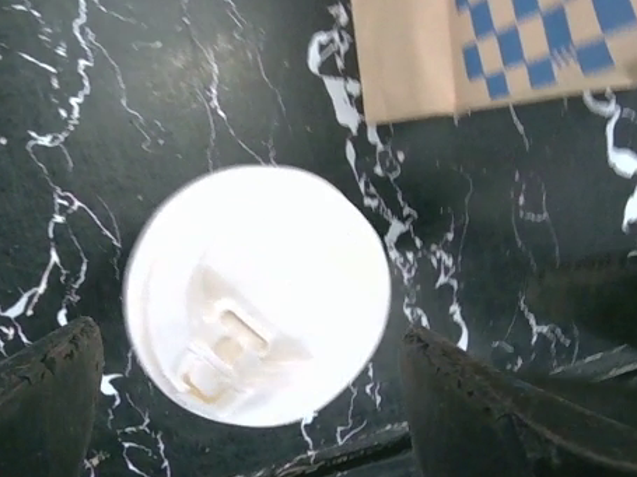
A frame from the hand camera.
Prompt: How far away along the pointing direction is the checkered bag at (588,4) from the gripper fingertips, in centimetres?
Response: ~5.9 centimetres

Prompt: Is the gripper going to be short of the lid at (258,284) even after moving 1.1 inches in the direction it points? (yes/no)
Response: yes

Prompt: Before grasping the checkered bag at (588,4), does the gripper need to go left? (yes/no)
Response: no

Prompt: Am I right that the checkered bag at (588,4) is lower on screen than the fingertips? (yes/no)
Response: no

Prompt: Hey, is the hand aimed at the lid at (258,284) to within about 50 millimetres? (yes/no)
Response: yes

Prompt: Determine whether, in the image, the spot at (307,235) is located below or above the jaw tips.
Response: above

